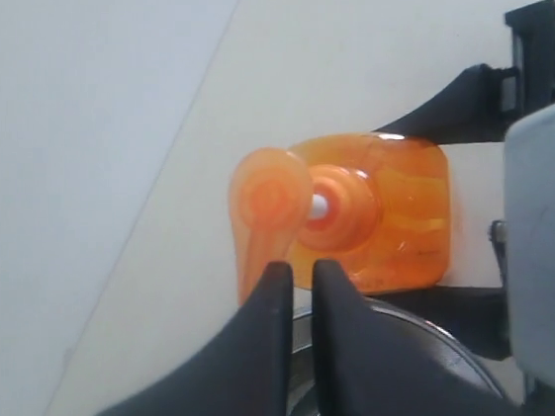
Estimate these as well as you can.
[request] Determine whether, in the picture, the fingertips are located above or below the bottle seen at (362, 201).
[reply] below
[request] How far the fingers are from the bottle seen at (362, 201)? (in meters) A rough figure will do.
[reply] 0.08
